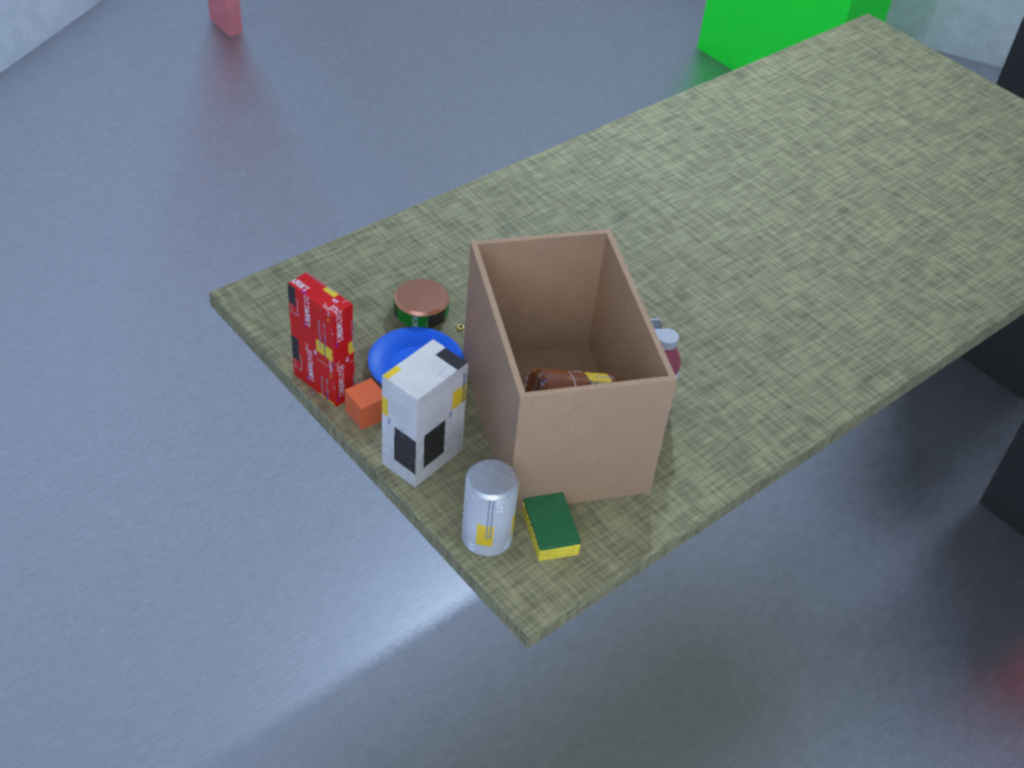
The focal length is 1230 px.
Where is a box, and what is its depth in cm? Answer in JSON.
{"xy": [423, 412], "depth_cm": 156.6}
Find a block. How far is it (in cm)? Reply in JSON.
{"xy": [364, 403], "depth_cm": 170.0}
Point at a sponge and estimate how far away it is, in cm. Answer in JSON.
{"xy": [551, 526], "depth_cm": 159.3}
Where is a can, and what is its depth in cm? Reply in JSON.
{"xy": [421, 303], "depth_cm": 186.5}
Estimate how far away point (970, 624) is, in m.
2.707
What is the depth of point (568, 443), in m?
1.567
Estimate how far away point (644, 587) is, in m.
2.713
